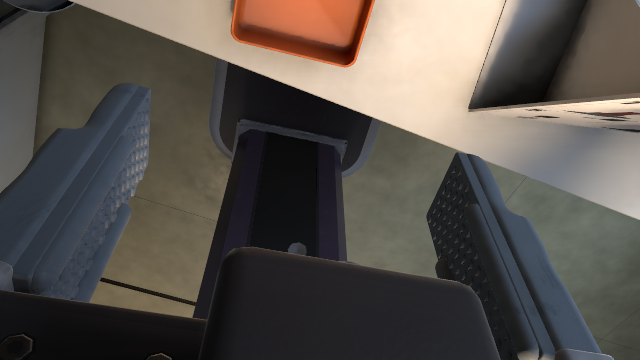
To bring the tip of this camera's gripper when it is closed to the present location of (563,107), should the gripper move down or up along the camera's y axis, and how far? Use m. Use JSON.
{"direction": "up", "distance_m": 0.052}

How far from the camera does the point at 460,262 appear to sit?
0.137 meters

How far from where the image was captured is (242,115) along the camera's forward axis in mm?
1141

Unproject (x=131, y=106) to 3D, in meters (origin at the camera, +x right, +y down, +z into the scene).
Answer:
(-0.051, -0.020, 0.133)

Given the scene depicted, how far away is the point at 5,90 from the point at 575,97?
1206 millimetres

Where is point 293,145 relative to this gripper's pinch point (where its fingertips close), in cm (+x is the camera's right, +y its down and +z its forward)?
(-5.5, -7.2, 96.7)

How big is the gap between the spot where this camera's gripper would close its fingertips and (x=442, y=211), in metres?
0.049

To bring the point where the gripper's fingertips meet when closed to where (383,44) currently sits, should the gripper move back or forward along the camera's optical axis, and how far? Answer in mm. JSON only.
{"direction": "forward", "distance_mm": 376}

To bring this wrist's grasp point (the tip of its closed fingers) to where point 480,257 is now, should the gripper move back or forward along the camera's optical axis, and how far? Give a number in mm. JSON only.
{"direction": "back", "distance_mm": 36}

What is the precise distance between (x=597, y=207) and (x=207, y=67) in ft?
4.326

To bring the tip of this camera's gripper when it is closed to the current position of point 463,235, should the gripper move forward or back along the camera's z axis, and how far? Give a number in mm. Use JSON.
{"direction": "back", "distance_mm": 18}

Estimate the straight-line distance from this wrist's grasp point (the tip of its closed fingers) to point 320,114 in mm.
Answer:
992

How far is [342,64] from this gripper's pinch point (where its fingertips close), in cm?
36.7

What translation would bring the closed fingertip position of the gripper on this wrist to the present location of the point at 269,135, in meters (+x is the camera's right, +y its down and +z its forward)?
(-0.111, -0.096, 0.977)

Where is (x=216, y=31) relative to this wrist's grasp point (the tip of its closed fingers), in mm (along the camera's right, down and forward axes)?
(-105, -152, 367)

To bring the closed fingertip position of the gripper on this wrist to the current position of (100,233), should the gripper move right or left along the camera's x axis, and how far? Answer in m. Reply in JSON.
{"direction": "left", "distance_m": 0.048}

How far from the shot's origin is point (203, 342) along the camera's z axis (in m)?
0.047

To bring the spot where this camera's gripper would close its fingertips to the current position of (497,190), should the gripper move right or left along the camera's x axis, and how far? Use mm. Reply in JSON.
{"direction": "right", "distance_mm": 58}

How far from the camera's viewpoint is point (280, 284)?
0.171 feet

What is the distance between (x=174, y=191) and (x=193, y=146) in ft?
0.629
